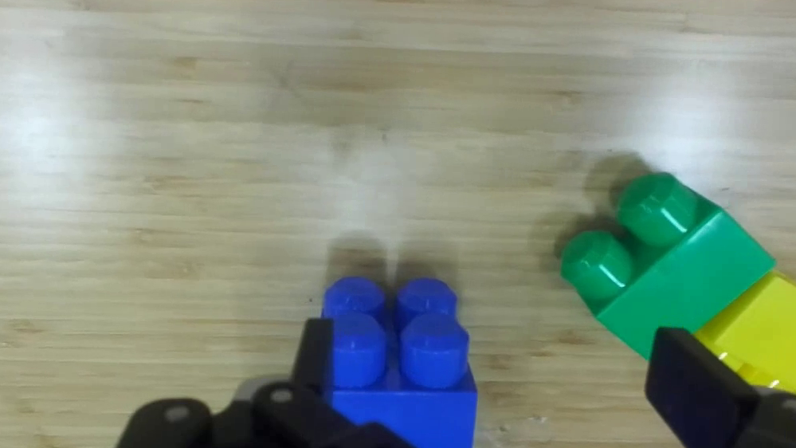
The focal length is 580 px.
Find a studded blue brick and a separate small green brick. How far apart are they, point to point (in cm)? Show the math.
Studded blue brick: pixel (402, 383), depth ≈ 22.5 cm
Separate small green brick: pixel (657, 277), depth ≈ 23.5 cm
Difference across the image ≈ 11.0 cm
Depth difference = 23.5 − 22.5 = 1.0 cm
Total distance = √(difference across the image² + depth difference²) = √(11.0² + 1.0²) = 11.0 cm
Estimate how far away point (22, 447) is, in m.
0.307
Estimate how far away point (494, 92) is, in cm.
23.3
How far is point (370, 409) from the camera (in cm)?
22.3
